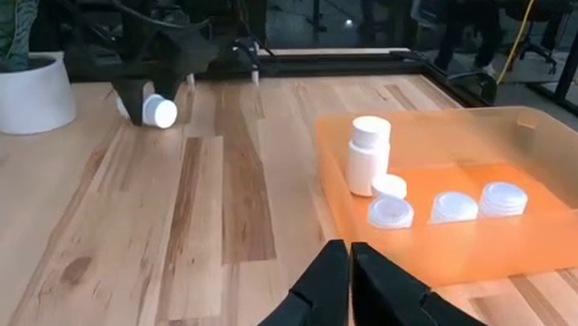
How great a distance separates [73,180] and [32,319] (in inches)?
7.06

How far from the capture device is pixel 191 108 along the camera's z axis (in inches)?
23.16

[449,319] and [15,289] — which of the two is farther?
[15,289]

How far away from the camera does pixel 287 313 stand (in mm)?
65

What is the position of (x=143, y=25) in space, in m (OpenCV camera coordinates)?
(-0.152, -0.144, 0.438)

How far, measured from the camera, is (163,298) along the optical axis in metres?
0.289

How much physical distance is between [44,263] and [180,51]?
0.802 feet

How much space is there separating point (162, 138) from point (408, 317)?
0.482 m

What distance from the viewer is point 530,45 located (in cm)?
343.7

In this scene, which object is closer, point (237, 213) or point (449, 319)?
point (449, 319)

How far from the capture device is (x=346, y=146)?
42.5 centimetres

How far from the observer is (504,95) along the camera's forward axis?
125.30 inches

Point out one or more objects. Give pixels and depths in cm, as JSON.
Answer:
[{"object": "white pot", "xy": [24, 94], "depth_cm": 49.1}]

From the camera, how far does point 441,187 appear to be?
16.27 inches

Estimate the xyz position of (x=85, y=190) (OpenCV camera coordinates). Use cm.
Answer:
(-20.1, 2.8, 40.8)

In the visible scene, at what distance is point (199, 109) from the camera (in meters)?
0.589

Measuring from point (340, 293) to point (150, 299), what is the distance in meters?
0.253

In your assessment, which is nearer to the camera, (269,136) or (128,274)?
(128,274)
